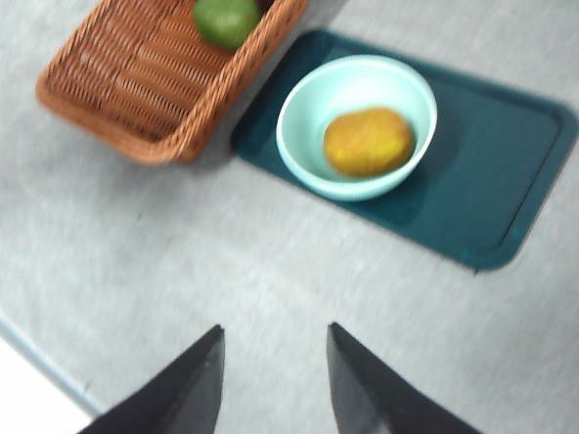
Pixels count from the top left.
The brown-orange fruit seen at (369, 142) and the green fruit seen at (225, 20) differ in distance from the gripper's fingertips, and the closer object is the brown-orange fruit.
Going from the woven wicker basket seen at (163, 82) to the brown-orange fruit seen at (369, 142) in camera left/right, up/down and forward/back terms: 19.1 centimeters right, 8.8 centimeters down and 12.2 centimeters back.
